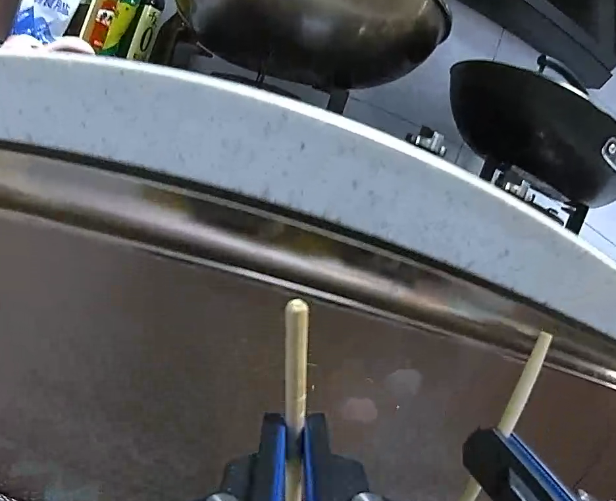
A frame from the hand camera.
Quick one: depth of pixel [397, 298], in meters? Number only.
0.200
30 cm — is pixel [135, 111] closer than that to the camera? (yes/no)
yes
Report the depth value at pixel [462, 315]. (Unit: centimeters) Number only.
20.7
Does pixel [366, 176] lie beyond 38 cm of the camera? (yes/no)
no
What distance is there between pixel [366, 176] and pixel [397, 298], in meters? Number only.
0.065
